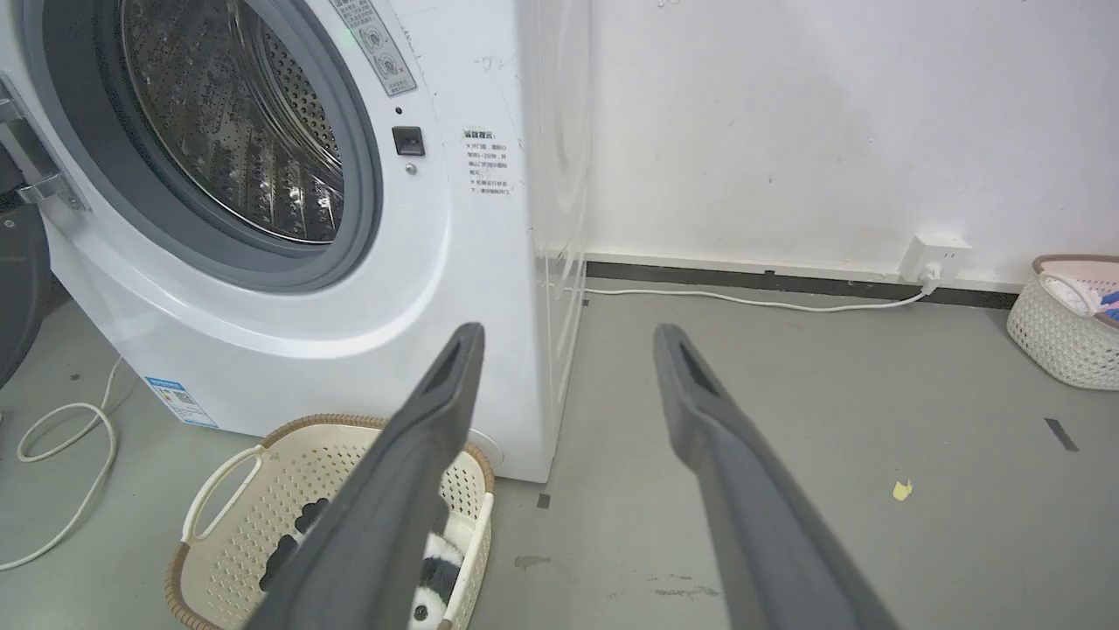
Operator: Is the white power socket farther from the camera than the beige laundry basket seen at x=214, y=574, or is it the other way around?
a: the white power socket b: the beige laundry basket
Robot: a
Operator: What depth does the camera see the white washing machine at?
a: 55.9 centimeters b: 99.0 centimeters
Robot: a
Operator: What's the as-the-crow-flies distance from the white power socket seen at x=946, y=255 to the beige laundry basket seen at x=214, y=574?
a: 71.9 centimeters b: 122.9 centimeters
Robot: b
